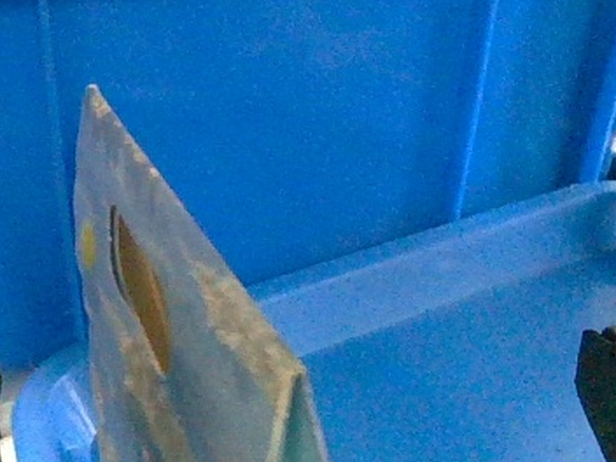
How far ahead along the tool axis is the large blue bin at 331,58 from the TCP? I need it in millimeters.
215
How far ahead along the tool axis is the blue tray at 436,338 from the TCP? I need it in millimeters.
179
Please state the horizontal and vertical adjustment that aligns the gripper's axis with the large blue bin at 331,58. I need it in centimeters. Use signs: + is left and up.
-3.4, -3.0
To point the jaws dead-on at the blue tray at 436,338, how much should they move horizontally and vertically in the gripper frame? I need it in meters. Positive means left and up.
-0.087, -0.155
